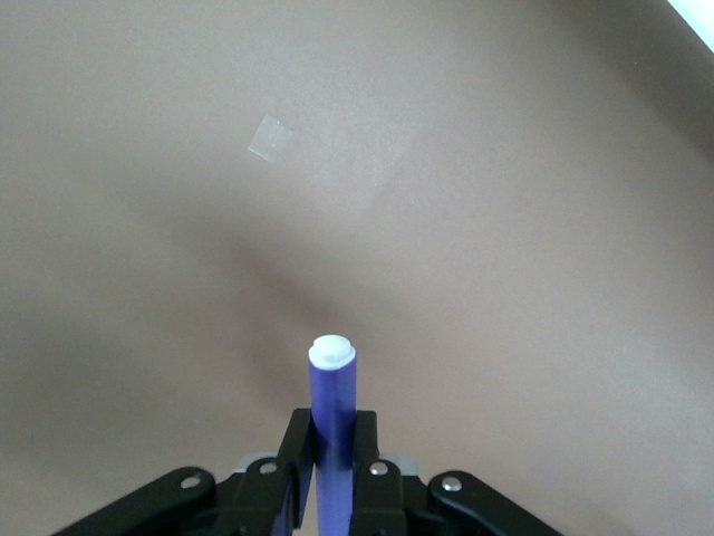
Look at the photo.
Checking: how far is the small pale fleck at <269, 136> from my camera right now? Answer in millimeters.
The depth is 335 millimeters.

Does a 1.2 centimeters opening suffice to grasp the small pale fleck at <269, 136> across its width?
no

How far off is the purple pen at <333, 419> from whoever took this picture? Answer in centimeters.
Its depth is about 14.4 centimeters.

